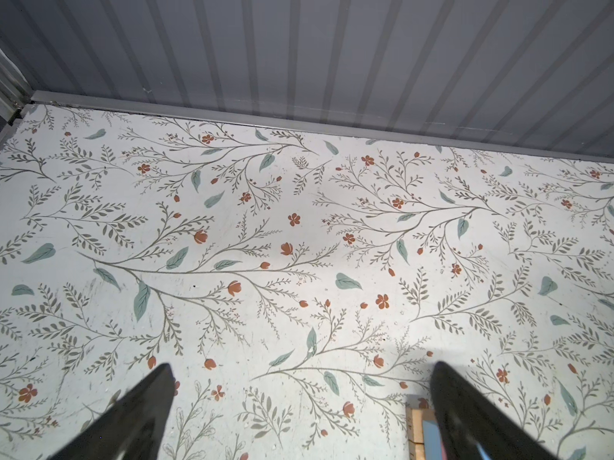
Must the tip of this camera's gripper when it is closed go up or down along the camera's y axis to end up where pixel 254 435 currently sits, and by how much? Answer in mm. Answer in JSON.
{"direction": "down", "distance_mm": 129}

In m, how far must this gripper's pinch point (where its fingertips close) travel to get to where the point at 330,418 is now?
0.20

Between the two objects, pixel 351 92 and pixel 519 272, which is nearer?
pixel 519 272

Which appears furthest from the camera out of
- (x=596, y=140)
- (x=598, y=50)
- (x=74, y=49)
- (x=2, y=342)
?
(x=596, y=140)

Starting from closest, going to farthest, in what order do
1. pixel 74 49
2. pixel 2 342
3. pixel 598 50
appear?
pixel 2 342 < pixel 598 50 < pixel 74 49

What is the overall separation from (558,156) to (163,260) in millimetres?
632

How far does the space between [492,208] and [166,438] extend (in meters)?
0.47

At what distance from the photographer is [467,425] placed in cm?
7.5

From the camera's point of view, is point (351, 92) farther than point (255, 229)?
Yes

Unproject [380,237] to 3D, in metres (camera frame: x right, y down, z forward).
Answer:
(0.095, 0.010, 0.339)

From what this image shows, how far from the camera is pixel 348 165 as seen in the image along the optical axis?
0.38 meters

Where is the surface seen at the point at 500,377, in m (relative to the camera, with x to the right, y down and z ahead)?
(0.210, 0.149, 0.284)

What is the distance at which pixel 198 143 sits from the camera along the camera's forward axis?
1.219 ft

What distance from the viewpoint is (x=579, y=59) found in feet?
1.09

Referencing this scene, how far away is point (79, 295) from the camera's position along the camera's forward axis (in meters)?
0.27

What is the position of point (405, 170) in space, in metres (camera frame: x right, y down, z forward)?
(0.146, -0.083, 0.389)

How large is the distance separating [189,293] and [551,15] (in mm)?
500

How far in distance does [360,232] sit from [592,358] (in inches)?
11.50

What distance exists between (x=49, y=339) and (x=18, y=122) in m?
0.30

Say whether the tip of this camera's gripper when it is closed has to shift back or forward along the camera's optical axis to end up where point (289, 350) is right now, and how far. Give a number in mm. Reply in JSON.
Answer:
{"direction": "forward", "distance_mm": 180}

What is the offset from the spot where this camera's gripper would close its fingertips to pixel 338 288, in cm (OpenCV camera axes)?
(3.9, 1.4, 21.2)

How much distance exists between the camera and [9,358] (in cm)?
24.5

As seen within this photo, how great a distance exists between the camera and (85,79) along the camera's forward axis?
396 millimetres

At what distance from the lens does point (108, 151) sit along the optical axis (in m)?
0.35

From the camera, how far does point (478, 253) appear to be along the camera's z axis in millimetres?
343

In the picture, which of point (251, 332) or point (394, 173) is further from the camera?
point (394, 173)

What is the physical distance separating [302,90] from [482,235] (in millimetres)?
321
